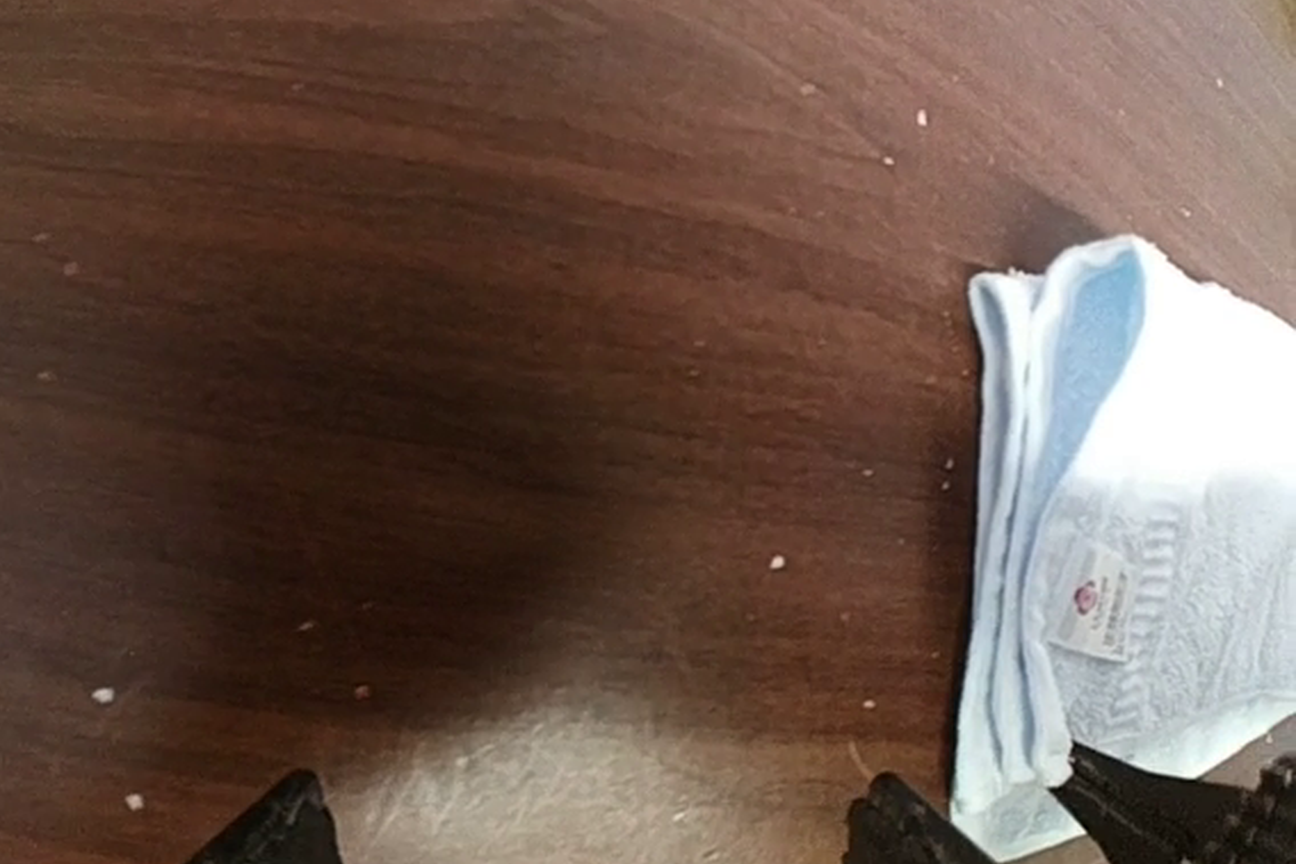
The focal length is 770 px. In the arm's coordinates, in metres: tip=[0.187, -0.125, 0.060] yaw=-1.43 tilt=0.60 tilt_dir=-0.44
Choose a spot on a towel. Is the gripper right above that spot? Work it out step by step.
Towel: pixel (1137, 502)
Spot straight below the gripper: (497, 708)
Offset right in the image ≈ 0.187 m
Offset up in the image ≈ 0.037 m
Image right, in the arm's axes = (cos(yaw), sin(yaw)) = (cos(-1.43), sin(-1.43)) = (0.140, -0.990)
Image up, in the arm's axes = (-sin(yaw), cos(yaw)) = (0.990, 0.140)
Move = offset right · image right + offset up · image up = 0.187 · (0.140, -0.990) + 0.037 · (0.990, 0.140) = (0.063, -0.180) m
Goal = tip + move = (0.187, -0.125) + (0.063, -0.180) = (0.250, -0.305) m
Length of the move = √(0.063² + (-0.180)²) = 0.191 m
Lined up (within 0.02 m)? 0.191 ≥ 0.02, so no
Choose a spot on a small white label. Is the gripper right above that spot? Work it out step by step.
Small white label: pixel (1100, 584)
Spot straight below the gripper: (497, 708)
Offset right in the image ≈ 0.170 m
Offset up in the image ≈ 0.013 m
Image right, in the arm's axes = (cos(yaw), sin(yaw)) = (cos(-1.43), sin(-1.43)) = (0.140, -0.990)
Image up, in the arm's axes = (-sin(yaw), cos(yaw)) = (0.990, 0.140)
Move = offset right · image right + offset up · image up = 0.170 · (0.140, -0.990) + 0.013 · (0.990, 0.140) = (0.037, -0.166) m
Goal = tip + move = (0.187, -0.125) + (0.037, -0.166) = (0.224, -0.291) m
Length of the move = √(0.037² + (-0.166)²) = 0.170 m
Lined up (within 0.02 m)? 0.170 ≥ 0.02, so no
